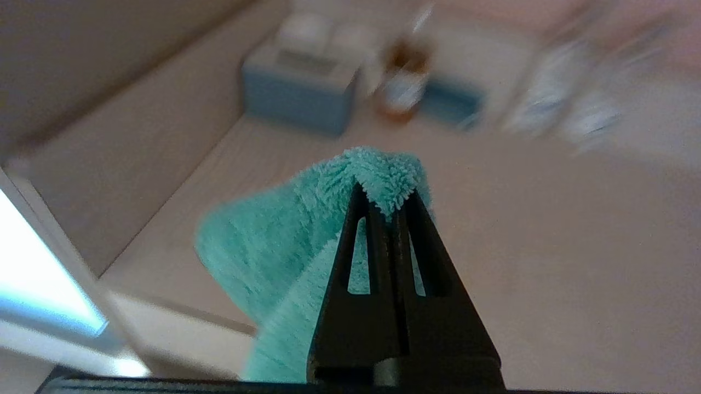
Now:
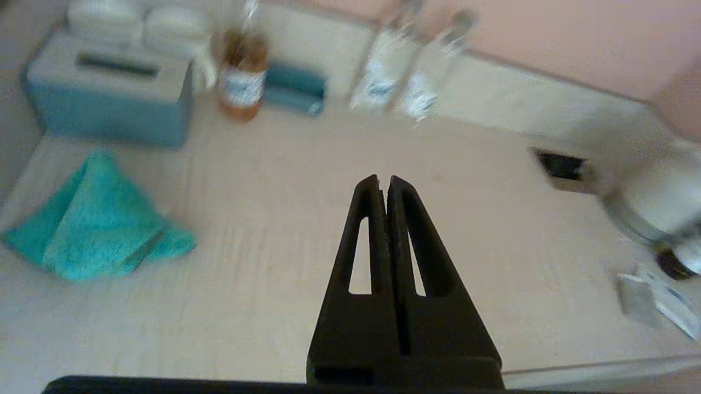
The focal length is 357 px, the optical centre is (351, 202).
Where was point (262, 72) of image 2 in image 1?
[423, 75]
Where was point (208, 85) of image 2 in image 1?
[371, 90]
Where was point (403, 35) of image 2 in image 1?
[577, 47]
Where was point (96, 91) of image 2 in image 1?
[286, 78]
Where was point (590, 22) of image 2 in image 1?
out of view
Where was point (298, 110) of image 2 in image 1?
[451, 121]
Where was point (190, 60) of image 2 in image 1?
[361, 64]
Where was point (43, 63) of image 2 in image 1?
[255, 57]
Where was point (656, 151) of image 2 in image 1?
out of view
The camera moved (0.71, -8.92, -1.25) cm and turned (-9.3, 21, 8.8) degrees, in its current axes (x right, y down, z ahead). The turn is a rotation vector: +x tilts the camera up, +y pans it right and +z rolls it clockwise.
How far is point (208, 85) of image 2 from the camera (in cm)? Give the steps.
Same point in image 1: (371, 90)
Lens distortion: small
Without the rotation = (371, 90) rotated by (9.3, -21, -8.8) degrees = (208, 22)
Disparity in y = 22 − 85 = -63 px
Pixels from centre = 22 − 202 = -180 px
Depth = (focal length × move down − pixels from centre × move ahead) / disparity = (357 × (-8.92) − (-180) × (-1.25)) / (-63) = (-3184.44 − 225) / (-63) = -3409.44 / (-63) = 54.1 cm
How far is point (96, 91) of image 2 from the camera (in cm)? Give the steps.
Same point in image 1: (286, 78)
Lens distortion: small
Without the rotation = (286, 78) rotated by (9.3, -21, -8.8) degrees = (92, 6)
Disparity in y = 6 − 91 = -85 px
Pixels from centre = 6 − 202 = -196 px
Depth = (focal length × move down − pixels from centre × move ahead) / disparity = (357 × (-8.92) − (-196) × (-1.25)) / (-85) = (-3184.44 − 245) / (-85) = -3429.44 / (-85) = 40.3 cm
